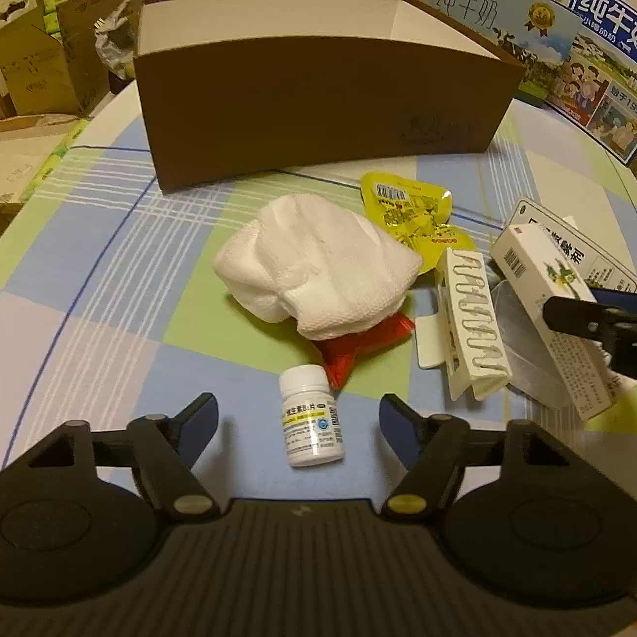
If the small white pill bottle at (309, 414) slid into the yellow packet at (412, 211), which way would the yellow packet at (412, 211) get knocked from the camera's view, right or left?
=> right
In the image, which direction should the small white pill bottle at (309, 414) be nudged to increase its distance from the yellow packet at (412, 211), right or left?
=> left
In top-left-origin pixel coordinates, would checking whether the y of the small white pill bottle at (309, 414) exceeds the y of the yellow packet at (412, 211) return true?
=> yes
